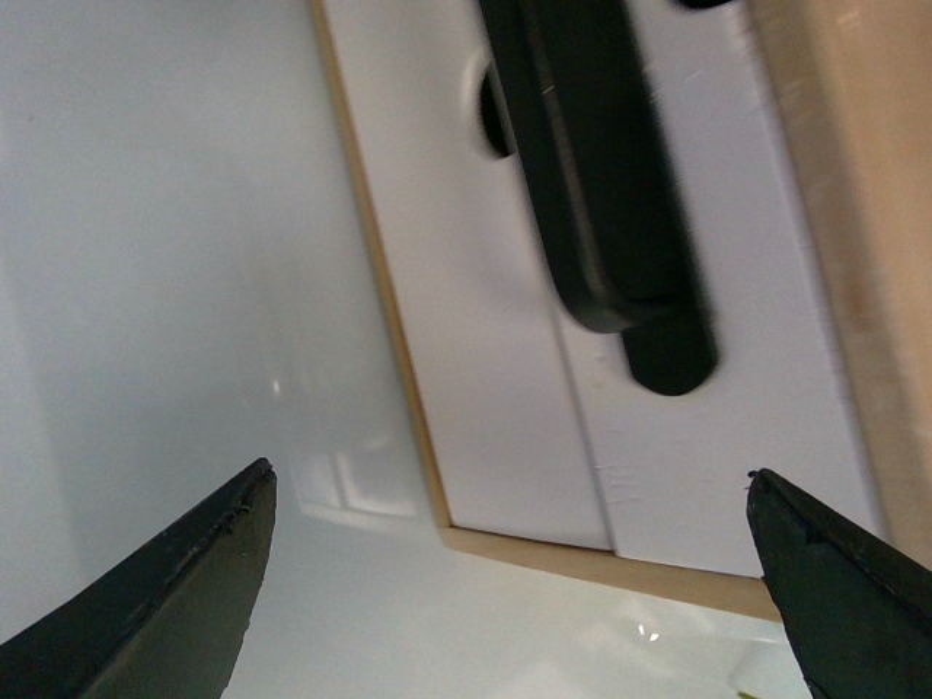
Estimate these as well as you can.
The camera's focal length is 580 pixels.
**Question:** What's the left-right and up-down distance between where the gripper is pointing and the handle located at column 568, row 58? A rough figure will do.
**Answer:** Right: 2 cm / up: 6 cm.

